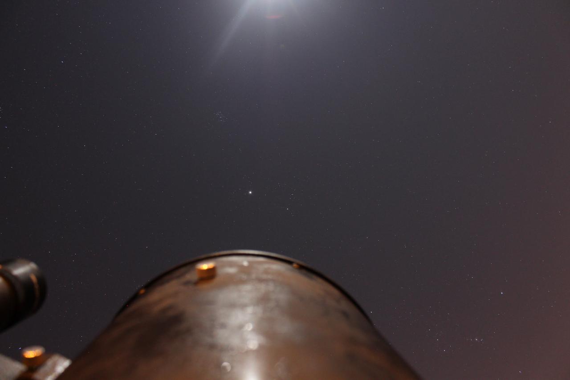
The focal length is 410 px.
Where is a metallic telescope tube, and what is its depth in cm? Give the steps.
Location: (240, 327)
Edge pixels: (58, 379), (372, 324)
Span in pixels = √((372 − 58)² + (379 − 324)²) = 319 px
Actual span ≈ 23.0 cm
Depth = focal length × actual span / span in pixels = 410 × 23.0 / 319 = 29.6 cm
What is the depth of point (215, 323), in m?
0.292
